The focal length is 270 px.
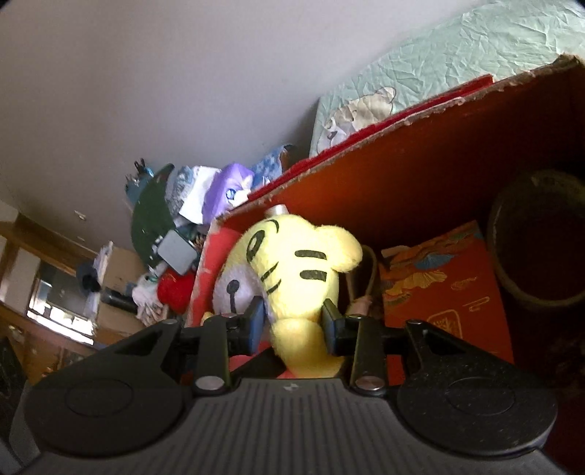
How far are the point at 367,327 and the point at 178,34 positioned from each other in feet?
1.932

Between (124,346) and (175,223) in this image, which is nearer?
(124,346)

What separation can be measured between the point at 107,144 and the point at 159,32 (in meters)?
0.479

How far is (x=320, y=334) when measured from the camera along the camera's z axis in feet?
0.401

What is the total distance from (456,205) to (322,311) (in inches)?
4.47

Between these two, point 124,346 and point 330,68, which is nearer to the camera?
point 124,346

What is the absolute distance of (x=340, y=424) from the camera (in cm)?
4.4

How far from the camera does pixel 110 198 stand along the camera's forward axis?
1018mm

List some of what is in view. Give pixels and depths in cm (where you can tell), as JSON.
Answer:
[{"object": "red printed packet", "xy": [439, 289]}, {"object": "dark round container", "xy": [538, 234]}, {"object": "box", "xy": [421, 154], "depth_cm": 13.3}]

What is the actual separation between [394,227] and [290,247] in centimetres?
8.4

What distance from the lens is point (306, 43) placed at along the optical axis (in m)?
0.407

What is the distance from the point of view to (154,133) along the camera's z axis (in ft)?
2.164

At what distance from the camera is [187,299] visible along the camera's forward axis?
21.63 inches

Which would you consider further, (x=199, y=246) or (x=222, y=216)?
(x=199, y=246)

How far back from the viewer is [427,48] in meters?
0.311

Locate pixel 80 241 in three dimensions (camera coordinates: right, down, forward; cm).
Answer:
(-170.2, 2.5, 169.9)

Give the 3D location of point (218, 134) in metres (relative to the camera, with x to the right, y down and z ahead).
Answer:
(-0.194, -0.266, 0.649)

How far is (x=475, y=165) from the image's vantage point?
0.126 metres
